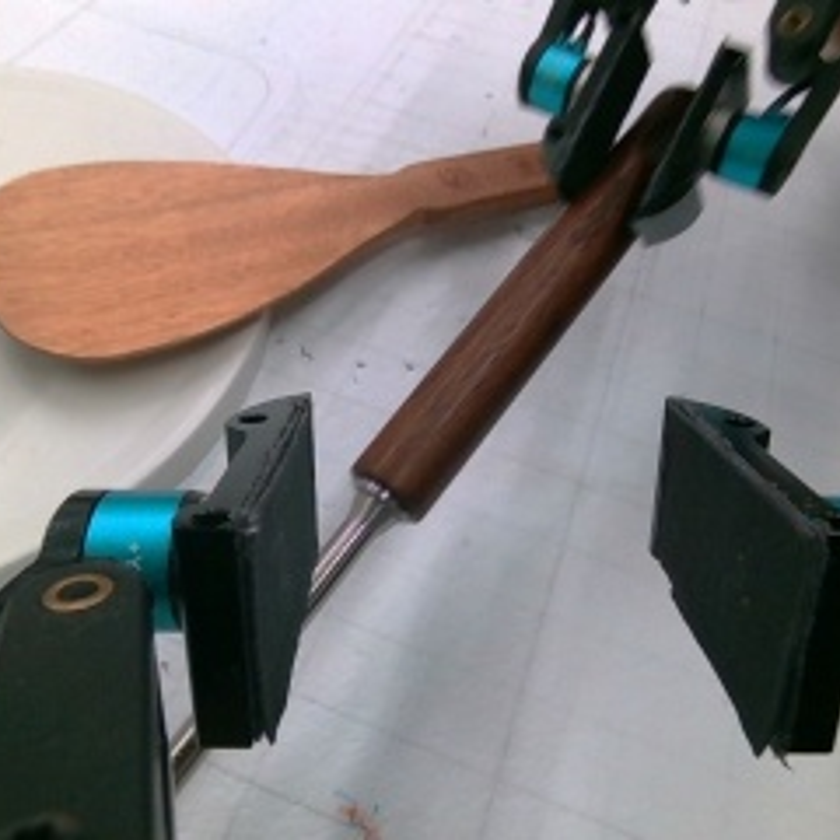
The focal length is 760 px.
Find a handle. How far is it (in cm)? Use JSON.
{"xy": [432, 435], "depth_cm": 14.5}
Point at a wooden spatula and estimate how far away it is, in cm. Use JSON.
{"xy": [131, 253], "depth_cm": 20.8}
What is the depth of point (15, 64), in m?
0.291
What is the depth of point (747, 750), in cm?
16.9
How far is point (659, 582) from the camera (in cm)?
19.1
